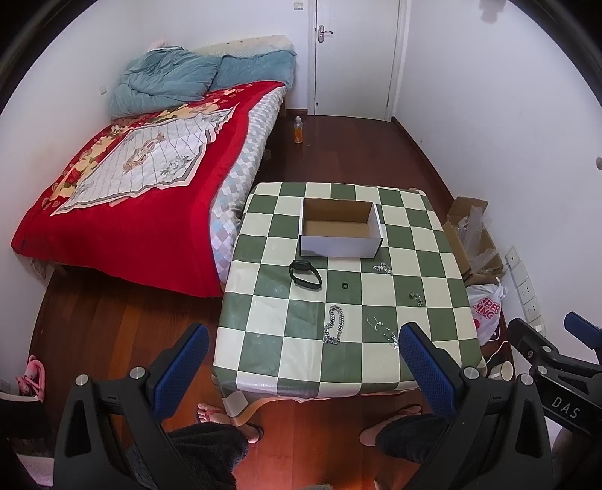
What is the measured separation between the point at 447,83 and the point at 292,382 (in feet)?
6.16

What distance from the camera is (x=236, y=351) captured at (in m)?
0.40

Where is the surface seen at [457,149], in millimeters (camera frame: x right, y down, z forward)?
(1001, -686, 1127)

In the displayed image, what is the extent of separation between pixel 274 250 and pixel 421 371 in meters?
0.48

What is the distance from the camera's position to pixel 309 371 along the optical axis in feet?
1.25

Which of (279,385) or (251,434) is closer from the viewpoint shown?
(279,385)

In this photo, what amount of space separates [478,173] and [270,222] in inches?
47.16

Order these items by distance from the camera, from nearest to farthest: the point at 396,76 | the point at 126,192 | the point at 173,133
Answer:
the point at 126,192, the point at 173,133, the point at 396,76

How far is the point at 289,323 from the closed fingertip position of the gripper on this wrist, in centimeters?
32.1

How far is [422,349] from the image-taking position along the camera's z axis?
84 mm

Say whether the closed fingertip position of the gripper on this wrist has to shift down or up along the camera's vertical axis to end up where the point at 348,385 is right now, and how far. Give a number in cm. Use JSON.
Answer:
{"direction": "down", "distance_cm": 19.7}

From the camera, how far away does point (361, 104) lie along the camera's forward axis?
203.5 centimetres

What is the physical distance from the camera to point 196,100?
137.5cm

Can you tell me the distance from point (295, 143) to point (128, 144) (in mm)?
1277

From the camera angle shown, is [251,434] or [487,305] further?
[487,305]

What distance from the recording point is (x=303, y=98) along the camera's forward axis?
2.02m

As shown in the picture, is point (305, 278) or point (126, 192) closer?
point (305, 278)

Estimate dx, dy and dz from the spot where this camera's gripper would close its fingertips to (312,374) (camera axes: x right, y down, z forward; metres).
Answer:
(0.018, 0.177, 0.246)

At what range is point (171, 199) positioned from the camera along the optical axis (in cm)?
57.1

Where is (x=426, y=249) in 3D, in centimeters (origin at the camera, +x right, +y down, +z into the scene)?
(32.3, -1.6, 54.4)

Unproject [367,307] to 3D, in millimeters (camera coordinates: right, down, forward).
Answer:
(133, 106, 456)

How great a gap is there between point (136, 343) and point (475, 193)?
6.273 ft

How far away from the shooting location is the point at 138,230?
561mm

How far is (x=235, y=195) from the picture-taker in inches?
26.33

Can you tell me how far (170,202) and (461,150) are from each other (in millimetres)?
1555

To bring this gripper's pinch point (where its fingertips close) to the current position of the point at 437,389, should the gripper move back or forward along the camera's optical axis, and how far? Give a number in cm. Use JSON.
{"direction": "back", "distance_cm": 6.4}

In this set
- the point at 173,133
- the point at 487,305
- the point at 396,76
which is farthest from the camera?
the point at 396,76
